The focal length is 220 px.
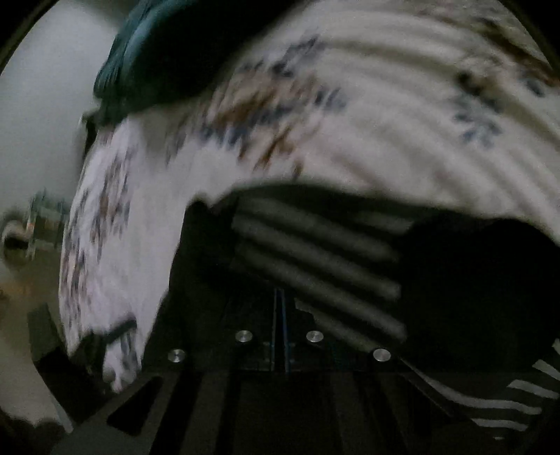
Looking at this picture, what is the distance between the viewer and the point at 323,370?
6.9 cm

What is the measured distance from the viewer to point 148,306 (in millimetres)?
196

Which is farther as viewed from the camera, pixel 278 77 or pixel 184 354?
pixel 278 77

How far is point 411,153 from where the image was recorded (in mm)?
118

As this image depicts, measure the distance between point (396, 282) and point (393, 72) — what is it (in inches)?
7.02

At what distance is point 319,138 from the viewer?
0.15m

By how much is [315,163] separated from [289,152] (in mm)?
25

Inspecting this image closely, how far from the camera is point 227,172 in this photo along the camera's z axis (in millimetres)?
183

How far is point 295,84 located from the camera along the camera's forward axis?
17.0cm

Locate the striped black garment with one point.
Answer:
(315, 259)

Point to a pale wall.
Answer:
[46, 116]

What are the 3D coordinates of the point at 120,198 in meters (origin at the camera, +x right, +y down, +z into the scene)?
(-0.255, -0.063, 0.272)

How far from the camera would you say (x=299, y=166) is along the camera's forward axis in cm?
15.4

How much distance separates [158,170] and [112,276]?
0.17 m

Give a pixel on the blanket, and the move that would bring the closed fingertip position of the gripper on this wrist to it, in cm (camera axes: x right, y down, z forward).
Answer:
[350,139], offset (5.1, -10.8, 0.9)

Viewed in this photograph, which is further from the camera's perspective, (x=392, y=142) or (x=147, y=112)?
(x=147, y=112)

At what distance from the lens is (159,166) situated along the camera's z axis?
0.23 metres

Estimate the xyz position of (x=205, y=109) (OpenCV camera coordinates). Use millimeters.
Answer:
(-90, -160, 221)

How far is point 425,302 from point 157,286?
236mm

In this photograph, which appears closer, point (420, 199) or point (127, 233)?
point (420, 199)
